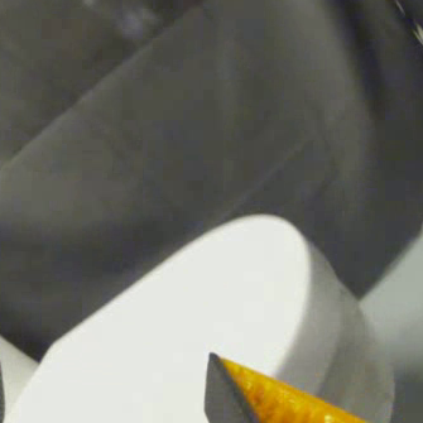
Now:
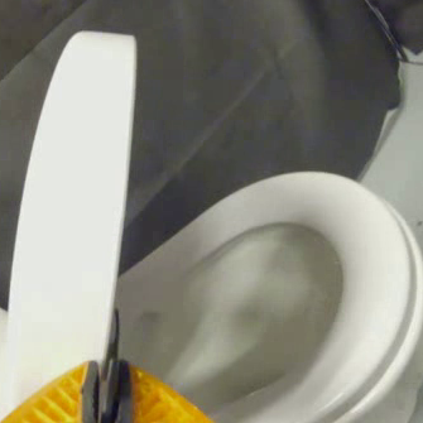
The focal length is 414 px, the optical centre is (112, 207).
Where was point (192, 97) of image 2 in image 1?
[229, 159]
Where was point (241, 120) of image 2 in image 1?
[279, 185]
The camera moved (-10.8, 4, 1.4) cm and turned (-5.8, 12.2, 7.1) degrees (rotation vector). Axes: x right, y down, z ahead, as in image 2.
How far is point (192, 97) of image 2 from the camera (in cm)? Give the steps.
Match in image 1: (229, 159)
Lens distortion: too large to triangulate
Depth ≈ 71.0 cm
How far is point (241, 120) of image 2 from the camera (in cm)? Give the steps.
Match in image 1: (279, 185)
Lens distortion: too large to triangulate
Depth ≈ 73.8 cm
